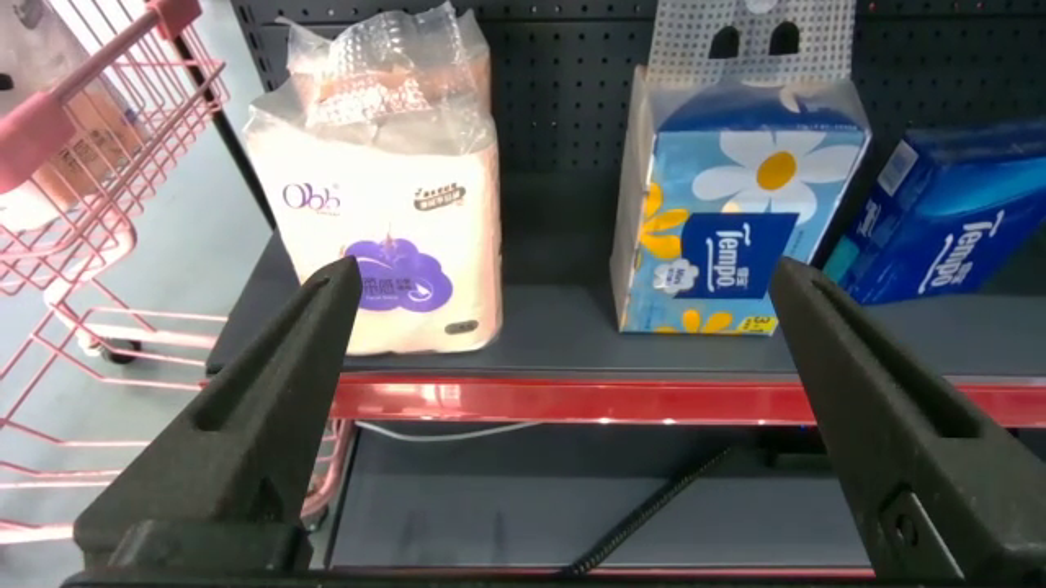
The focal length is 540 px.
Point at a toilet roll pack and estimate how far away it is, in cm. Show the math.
Pixel: (371, 139)
Edges: (266, 194), (495, 173)
Size in the image = sqrt((495 - 266)**2 + (194 - 173)**2) = 230 px
Physical size ~ 14.9 cm
Distance from the camera = focal length * physical size / size in the image = 540 * 14.9 / 230 = 35.0 cm
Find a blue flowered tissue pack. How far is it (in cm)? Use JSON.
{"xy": [956, 203], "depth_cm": 39.2}
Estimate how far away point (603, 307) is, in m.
0.47
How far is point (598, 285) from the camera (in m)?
0.49
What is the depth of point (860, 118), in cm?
32.1
